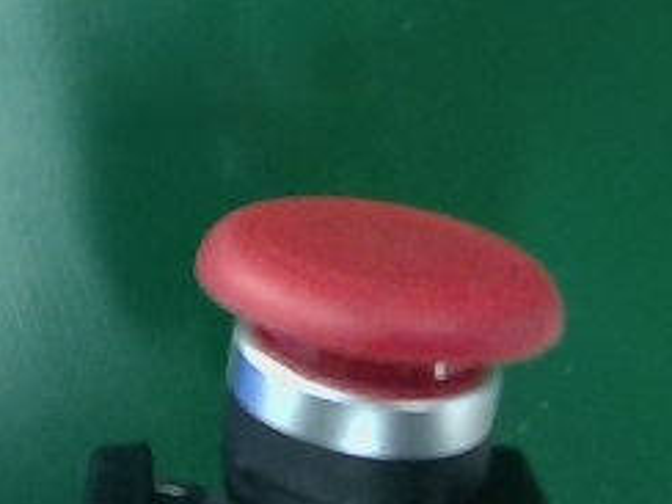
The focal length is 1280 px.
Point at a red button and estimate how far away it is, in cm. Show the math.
Position in the image: (389, 298)
Endpoints: (200, 258), (557, 338)
Apparent size = √((557 - 200)² + (338 - 258)²) = 366 px
Actual size ≈ 4.0 cm
Distance from the camera = focal length × actual size / apparent size = 1280 × 4.0 / 366 = 14.0 cm
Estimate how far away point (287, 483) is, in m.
0.13
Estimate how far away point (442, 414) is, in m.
0.13
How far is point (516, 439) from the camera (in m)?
0.19
